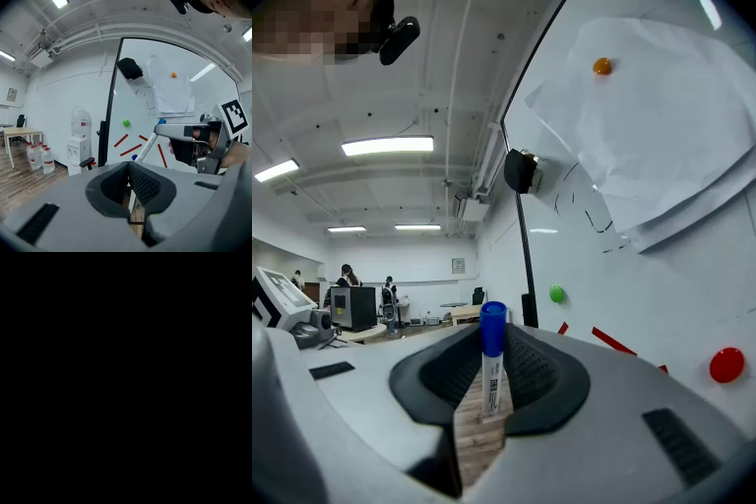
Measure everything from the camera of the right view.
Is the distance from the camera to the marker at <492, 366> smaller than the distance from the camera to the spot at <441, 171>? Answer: Yes.
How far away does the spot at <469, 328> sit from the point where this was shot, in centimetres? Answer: 9.9
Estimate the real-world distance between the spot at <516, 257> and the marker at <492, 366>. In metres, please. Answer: 2.313
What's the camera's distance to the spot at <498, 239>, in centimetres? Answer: 323.1
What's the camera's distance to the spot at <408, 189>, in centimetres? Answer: 291.2
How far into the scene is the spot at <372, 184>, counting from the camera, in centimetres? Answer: 245.2
